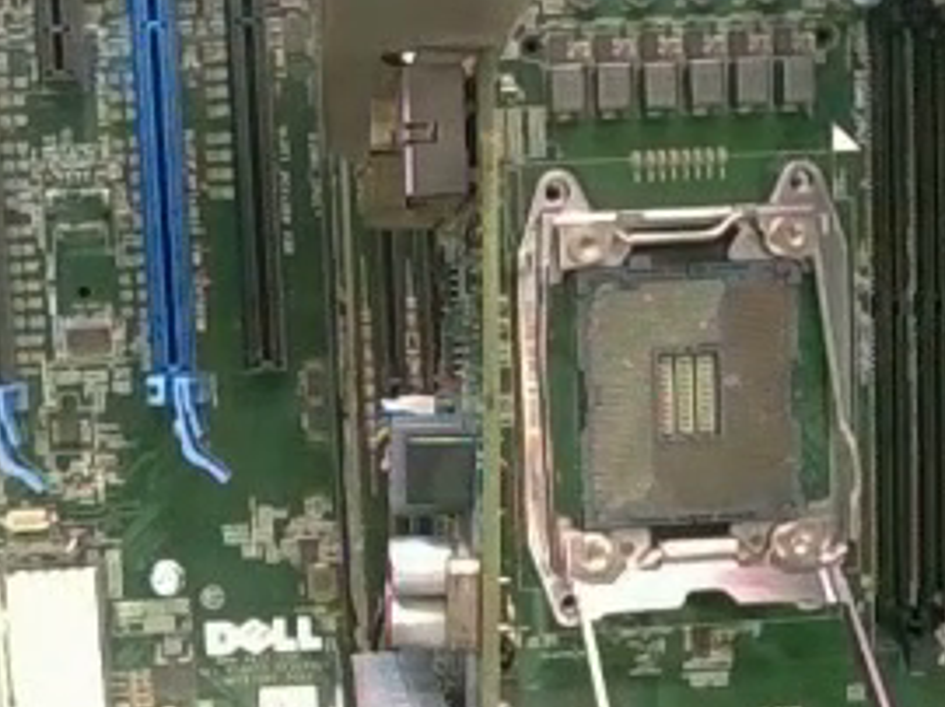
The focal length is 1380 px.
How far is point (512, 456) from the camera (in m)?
0.315
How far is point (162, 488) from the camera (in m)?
0.313
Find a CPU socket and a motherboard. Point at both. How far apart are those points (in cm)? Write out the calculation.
CPU socket: pixel (687, 414), depth ≈ 31.5 cm
Motherboard: pixel (89, 393), depth ≈ 31.0 cm
Difference across the image ≈ 13.6 cm
Depth difference = 31.5 - 31.0 = 0.5 cm
Straight-line distance = √(difference across the image² + depth difference²) = √(13.6² + 0.5²) = 13.6 cm
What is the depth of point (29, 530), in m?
0.311
